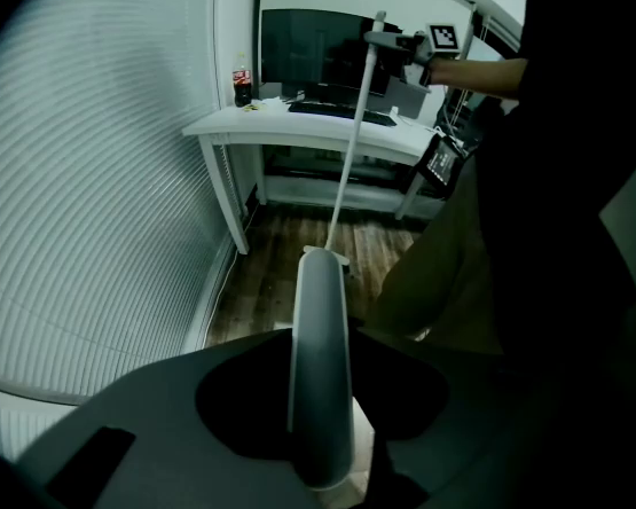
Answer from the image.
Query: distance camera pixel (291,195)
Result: 1295 mm.
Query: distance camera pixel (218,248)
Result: 900 mm.
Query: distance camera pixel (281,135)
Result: 466 mm.
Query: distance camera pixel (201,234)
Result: 723 mm.
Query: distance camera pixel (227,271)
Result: 921 mm.
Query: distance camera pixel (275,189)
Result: 1270 mm.
